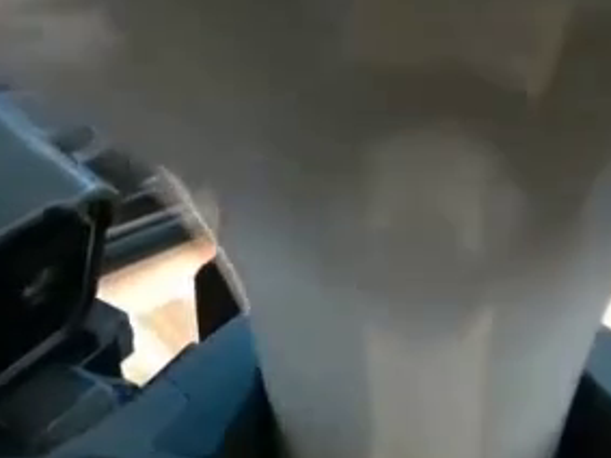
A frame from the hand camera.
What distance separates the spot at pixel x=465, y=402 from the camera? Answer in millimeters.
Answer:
Close to 65 millimeters.
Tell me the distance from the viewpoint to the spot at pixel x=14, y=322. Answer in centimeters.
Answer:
Roughly 14 centimeters from the viewpoint.
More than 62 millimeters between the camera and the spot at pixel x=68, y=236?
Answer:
Yes.
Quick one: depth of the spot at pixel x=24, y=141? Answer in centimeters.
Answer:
Somewhere near 13 centimeters.
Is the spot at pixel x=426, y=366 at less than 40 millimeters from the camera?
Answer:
No.
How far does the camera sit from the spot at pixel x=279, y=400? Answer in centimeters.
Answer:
Around 7 centimeters.
